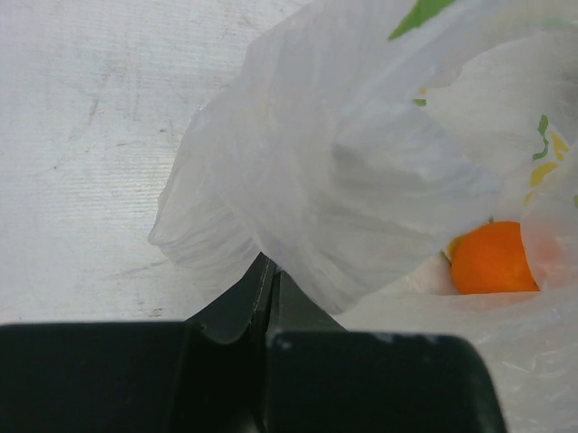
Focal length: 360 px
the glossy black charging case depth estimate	not in frame
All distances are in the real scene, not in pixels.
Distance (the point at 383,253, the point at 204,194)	153 mm
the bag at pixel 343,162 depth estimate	274 mm
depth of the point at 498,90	327 mm
